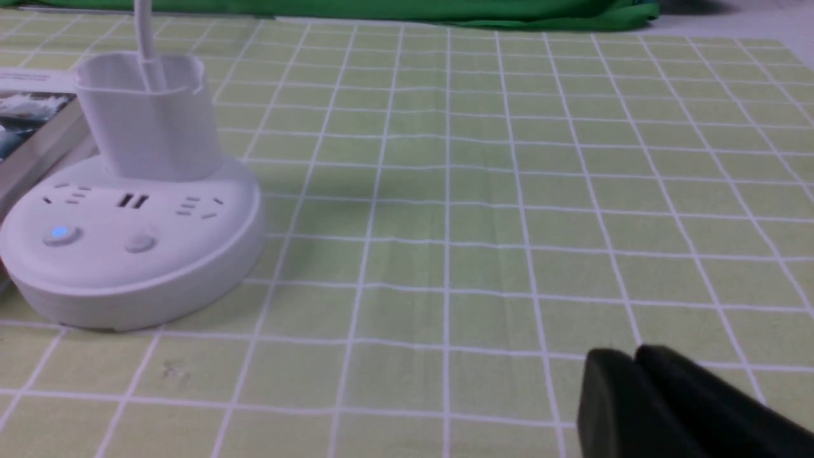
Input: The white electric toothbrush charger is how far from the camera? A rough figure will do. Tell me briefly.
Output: The white electric toothbrush charger lies at roughly 30 cm from the camera.
